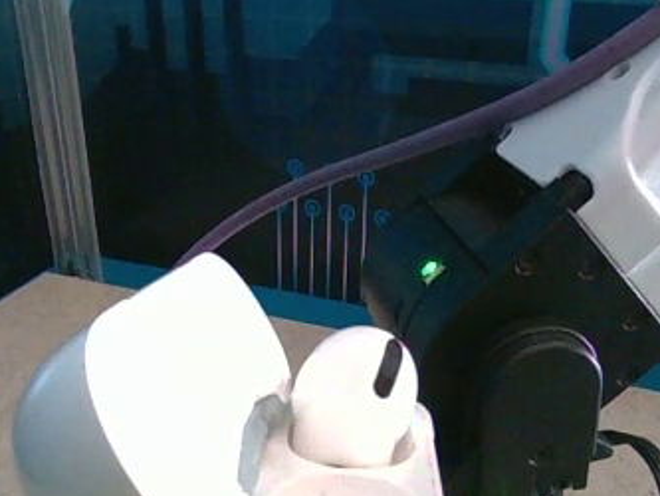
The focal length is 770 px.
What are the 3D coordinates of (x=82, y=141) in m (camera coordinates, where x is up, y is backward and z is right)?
(0.114, -0.838, -0.268)

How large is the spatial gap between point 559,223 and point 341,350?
0.367ft

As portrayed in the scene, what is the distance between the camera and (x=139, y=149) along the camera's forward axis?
824 mm

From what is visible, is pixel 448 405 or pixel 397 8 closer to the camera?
pixel 448 405

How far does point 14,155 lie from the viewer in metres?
0.804

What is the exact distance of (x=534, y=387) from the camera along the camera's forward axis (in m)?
0.187

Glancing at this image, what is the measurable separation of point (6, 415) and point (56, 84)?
37.0 centimetres

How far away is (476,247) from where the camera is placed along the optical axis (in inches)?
8.06

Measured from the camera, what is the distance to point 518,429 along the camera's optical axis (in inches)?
7.53

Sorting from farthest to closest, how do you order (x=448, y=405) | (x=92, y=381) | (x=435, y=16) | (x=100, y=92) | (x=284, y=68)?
(x=100, y=92) → (x=284, y=68) → (x=435, y=16) → (x=448, y=405) → (x=92, y=381)

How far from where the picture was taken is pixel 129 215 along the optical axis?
33.88 inches

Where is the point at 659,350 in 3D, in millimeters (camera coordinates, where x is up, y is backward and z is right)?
(-27, -205, 88)

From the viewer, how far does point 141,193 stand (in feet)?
2.769

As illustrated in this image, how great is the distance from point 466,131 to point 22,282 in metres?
0.714

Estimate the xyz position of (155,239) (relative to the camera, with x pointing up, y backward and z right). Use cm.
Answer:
(0.9, -86.1, -19.5)

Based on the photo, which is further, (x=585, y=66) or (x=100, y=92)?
(x=100, y=92)

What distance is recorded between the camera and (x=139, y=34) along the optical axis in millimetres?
772

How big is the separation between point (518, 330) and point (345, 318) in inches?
23.00

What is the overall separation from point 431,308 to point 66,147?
0.716 metres

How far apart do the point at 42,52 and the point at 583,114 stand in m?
0.704

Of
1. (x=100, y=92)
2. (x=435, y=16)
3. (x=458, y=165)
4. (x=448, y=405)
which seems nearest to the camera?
(x=448, y=405)

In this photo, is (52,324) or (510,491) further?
(52,324)

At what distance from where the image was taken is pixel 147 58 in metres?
0.780
